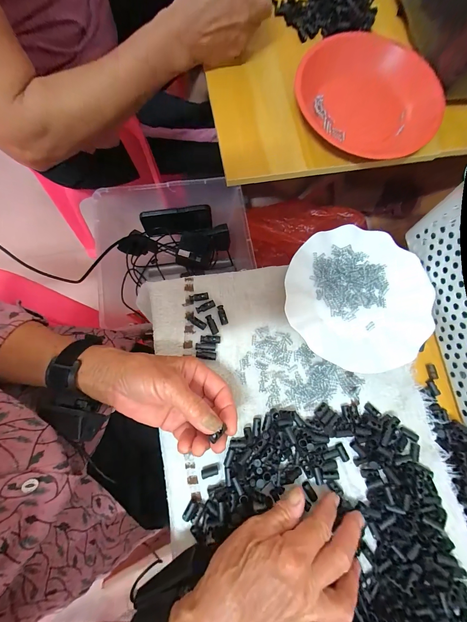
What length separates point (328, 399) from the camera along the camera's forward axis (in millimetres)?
307

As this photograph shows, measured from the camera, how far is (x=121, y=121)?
1.170 feet

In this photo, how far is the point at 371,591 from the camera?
0.266 metres

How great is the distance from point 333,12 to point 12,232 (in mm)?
1126

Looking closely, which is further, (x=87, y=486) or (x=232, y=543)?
(x=87, y=486)

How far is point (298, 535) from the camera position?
229 millimetres

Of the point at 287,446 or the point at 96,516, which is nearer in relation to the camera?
the point at 287,446

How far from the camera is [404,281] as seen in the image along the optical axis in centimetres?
33.9

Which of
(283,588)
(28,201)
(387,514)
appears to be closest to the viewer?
(283,588)

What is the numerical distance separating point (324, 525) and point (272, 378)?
14.4 cm

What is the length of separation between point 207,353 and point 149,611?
21.6 centimetres

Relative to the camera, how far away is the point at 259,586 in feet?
0.654

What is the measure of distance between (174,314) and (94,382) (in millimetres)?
113

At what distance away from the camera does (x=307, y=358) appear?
0.317 m

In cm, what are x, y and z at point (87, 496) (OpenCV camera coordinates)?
(-17.6, 22.4, 30.8)

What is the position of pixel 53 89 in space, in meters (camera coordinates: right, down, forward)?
(-0.205, -0.251, 0.289)

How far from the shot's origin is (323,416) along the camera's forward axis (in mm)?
298

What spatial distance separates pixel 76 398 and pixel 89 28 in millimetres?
548

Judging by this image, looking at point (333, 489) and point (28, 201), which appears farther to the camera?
point (28, 201)

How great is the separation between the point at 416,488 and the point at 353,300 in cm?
21.3

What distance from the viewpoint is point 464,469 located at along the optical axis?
0.289 m

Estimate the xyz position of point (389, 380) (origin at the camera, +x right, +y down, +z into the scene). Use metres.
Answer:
(0.195, 0.087, 0.319)

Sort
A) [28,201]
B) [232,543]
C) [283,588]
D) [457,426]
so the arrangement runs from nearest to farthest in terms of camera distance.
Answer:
[283,588] → [232,543] → [457,426] → [28,201]
